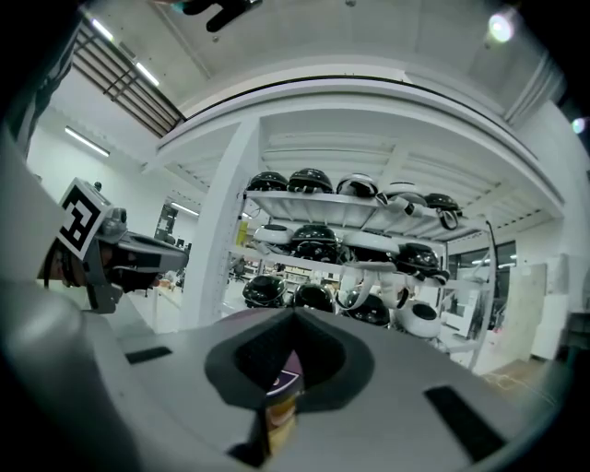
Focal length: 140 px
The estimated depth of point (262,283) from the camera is 104cm.
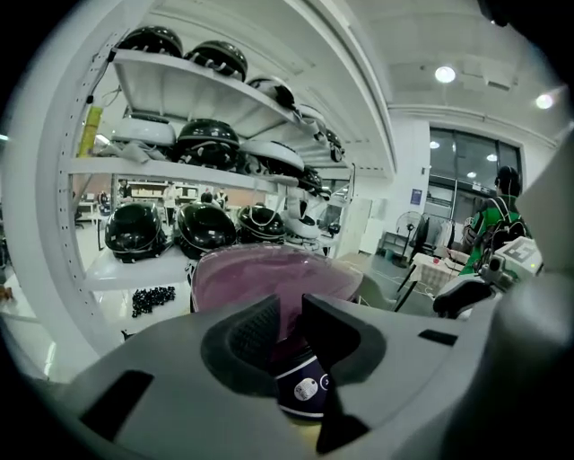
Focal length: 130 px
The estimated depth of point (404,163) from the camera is 309cm.
